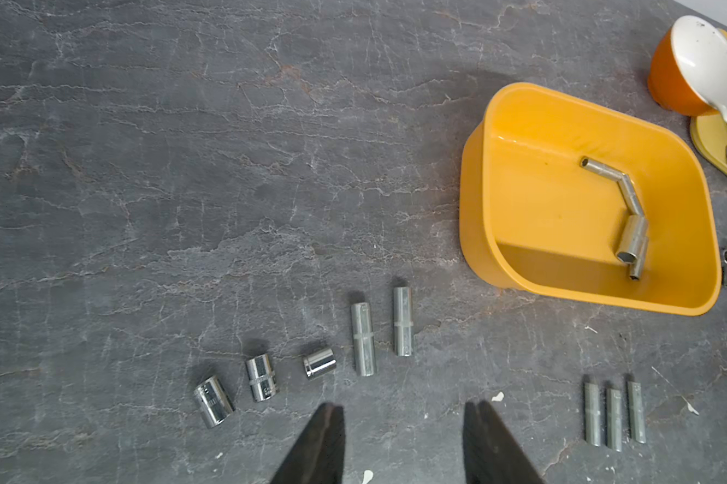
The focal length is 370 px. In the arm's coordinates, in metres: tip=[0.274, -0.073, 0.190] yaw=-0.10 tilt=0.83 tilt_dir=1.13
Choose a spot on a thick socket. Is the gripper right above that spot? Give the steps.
Thick socket: at (258, 365)
Spot straight below the gripper: (316, 362)
Gap right in the picture ~ -0.037 m
Gap up in the picture ~ -0.001 m
Picture right, in the arm's axes = (cos(yaw), sin(yaw)) = (cos(-0.10), sin(-0.10)) = (0.995, -0.100)
Picture up, in the arm's axes = (-sin(yaw), cos(yaw)) = (0.100, 0.995)
Move = gap right * picture right + gap up * picture up = -0.037 * (0.995, -0.100) + (-0.001) * (0.100, 0.995) = (-0.037, 0.003) m
Goal = tip + move = (0.274, -0.073) + (-0.037, 0.003) = (0.237, -0.070) m
Distance to move = sqrt((-0.037)**2 + 0.003**2) = 0.037 m
Lined up (within 0.02 m)? 0.037 >= 0.02, so no
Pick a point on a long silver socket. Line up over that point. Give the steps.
Long silver socket: at (360, 309)
Spot straight below the gripper: (316, 362)
Gap right in the picture ~ 0.030 m
Gap up in the picture ~ 0.033 m
Picture right, in the arm's axes = (cos(yaw), sin(yaw)) = (cos(-0.10), sin(-0.10)) = (0.995, -0.100)
Picture up, in the arm's axes = (-sin(yaw), cos(yaw)) = (0.100, 0.995)
Move = gap right * picture right + gap up * picture up = 0.030 * (0.995, -0.100) + 0.033 * (0.100, 0.995) = (0.033, 0.030) m
Goal = tip + move = (0.274, -0.073) + (0.033, 0.030) = (0.307, -0.043) m
Distance to move = sqrt(0.033**2 + 0.030**2) = 0.045 m
Lined up before the move (within 0.02 m)? 0.045 >= 0.02, so no
